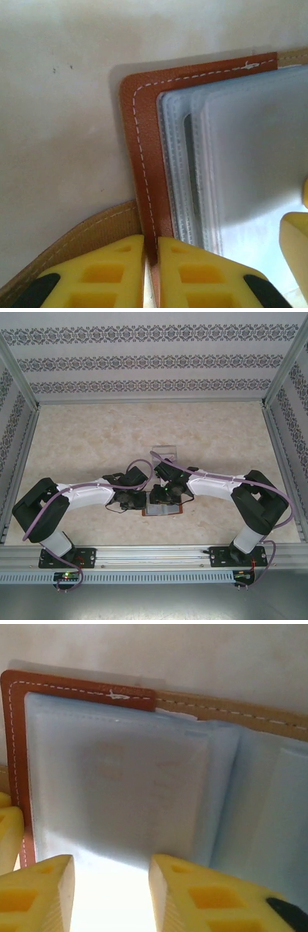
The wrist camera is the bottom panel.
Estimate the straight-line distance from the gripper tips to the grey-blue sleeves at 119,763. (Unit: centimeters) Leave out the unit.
3.4
